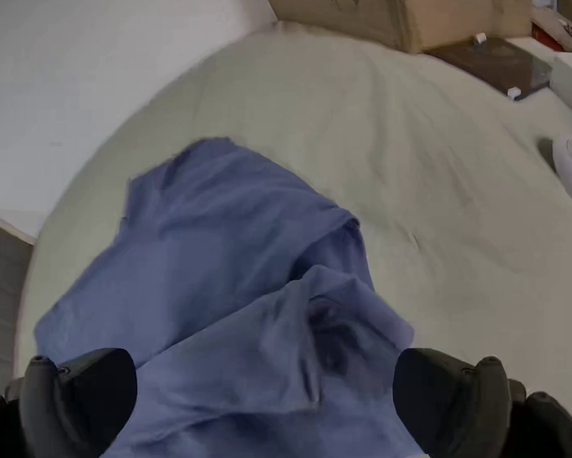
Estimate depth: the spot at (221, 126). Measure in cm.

Approx. 31.6 centimeters.

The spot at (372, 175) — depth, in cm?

Approx. 18.9 centimeters.

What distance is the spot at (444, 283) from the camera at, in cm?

Approx. 13.3 centimeters.

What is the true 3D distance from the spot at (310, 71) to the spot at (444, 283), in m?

Approx. 0.336 meters.

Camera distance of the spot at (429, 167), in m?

Approx. 0.173 meters.

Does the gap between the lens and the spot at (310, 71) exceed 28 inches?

No.

